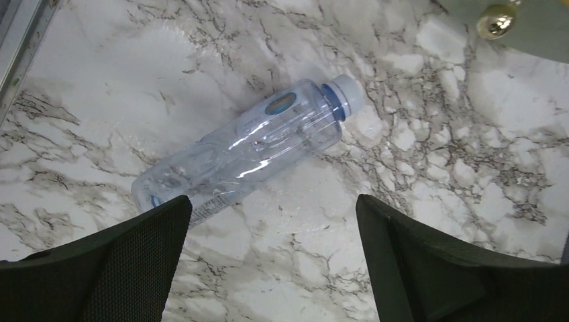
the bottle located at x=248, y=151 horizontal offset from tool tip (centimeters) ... left: 2
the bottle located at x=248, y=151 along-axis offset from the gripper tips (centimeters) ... 6
